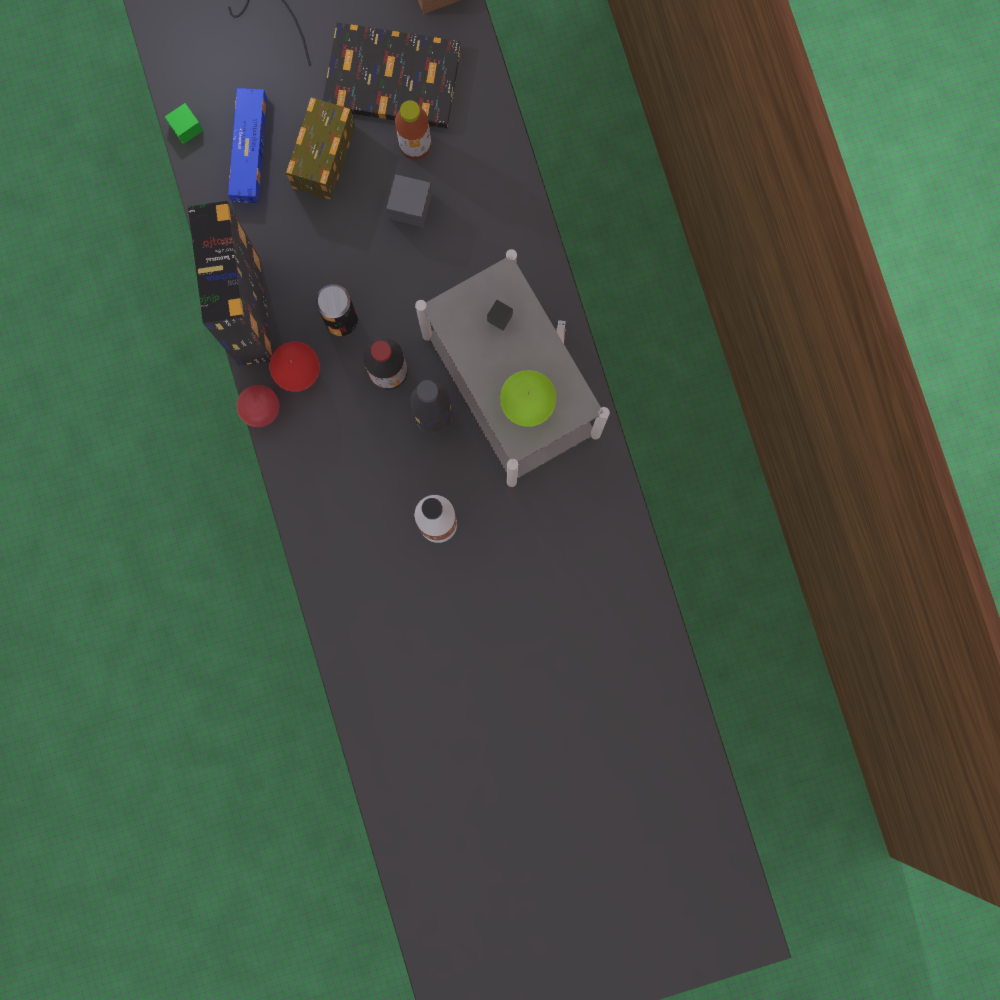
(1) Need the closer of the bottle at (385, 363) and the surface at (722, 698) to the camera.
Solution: The bottle at (385, 363)
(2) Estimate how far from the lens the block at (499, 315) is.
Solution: Roughly 2.27 m
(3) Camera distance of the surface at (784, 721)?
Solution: Roughly 3.07 m
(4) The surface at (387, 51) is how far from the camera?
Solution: Roughly 2.55 m
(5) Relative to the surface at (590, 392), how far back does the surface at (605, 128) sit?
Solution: Roughly 0.90 m
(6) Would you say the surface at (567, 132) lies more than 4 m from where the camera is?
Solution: No
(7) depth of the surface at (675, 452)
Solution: Roughly 3.13 m
